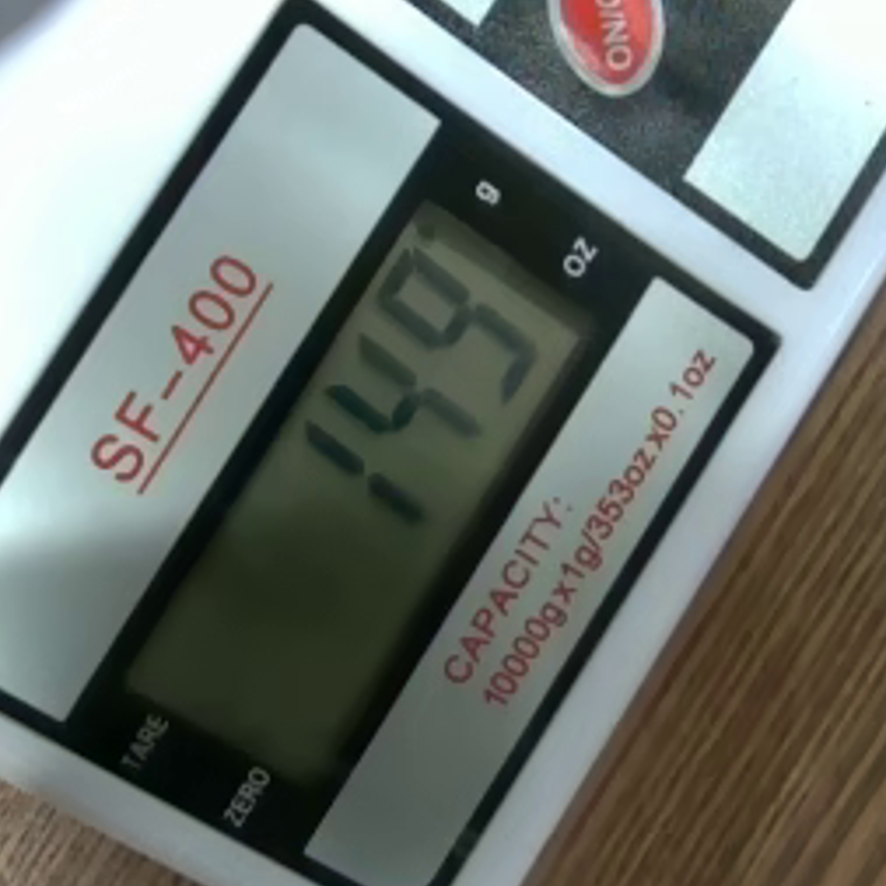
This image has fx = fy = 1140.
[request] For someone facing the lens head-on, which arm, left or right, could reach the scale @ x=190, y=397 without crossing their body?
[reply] Right.
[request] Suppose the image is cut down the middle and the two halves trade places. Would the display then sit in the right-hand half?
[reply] Yes.
